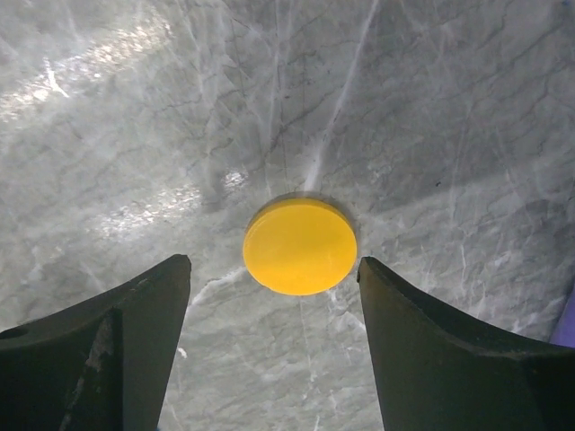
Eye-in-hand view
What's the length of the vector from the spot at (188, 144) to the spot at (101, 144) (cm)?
3.3 cm.
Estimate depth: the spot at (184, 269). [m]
0.140 m.
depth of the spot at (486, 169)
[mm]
155 mm.
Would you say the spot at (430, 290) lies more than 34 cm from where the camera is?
Nope.
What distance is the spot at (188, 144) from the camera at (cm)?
15.0 cm.
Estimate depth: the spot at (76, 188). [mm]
160 mm.
